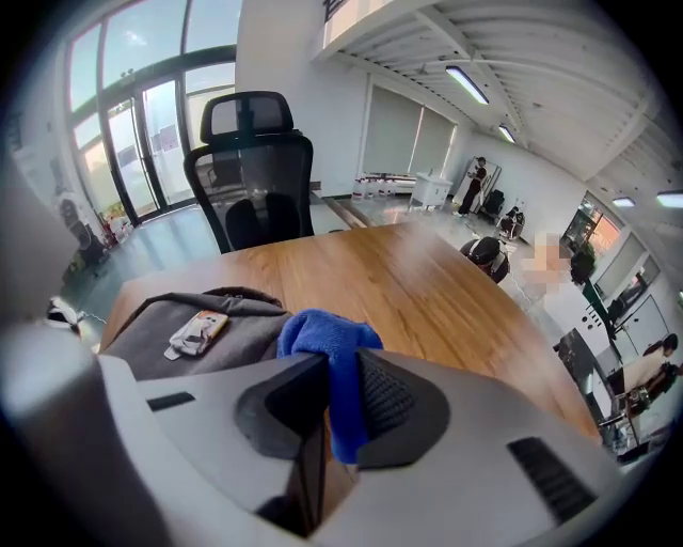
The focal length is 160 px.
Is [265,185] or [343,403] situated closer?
[343,403]

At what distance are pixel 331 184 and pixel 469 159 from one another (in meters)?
4.472

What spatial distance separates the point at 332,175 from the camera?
10.296 ft

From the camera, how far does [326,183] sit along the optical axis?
10.429 ft

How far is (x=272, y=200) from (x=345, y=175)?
3.157 meters

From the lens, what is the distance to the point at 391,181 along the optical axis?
3644 mm

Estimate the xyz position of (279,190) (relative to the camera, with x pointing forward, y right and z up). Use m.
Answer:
(0.638, -0.279, 0.341)

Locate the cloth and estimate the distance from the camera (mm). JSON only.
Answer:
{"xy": [331, 343], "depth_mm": 98}

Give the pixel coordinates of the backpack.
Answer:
(192,319)

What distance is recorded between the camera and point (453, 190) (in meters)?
4.468

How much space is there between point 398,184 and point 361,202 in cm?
123.1

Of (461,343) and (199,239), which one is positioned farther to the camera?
(199,239)

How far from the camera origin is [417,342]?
0.796ft

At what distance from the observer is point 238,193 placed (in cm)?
55.7

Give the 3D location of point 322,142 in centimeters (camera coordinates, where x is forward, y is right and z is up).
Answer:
(262.8, -38.6, 242.6)

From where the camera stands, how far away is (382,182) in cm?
352.4

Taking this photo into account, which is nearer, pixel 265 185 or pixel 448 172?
pixel 265 185

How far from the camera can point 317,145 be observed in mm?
2626

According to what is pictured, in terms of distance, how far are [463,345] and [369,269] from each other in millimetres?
244
